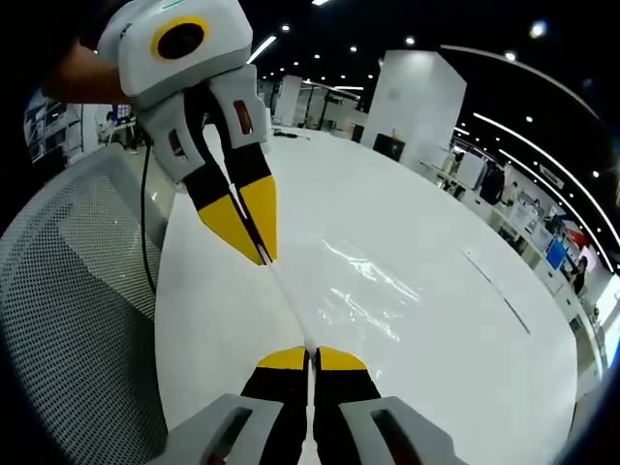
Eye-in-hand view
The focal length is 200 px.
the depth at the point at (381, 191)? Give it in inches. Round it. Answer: approximately 23 inches
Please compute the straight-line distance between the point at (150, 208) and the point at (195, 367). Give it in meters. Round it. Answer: approximately 0.25 meters
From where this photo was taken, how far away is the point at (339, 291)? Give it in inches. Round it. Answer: approximately 9 inches
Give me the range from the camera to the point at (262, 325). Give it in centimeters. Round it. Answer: approximately 18 centimeters
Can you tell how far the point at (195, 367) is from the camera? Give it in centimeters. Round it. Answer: approximately 13 centimeters
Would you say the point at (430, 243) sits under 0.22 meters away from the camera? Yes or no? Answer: no
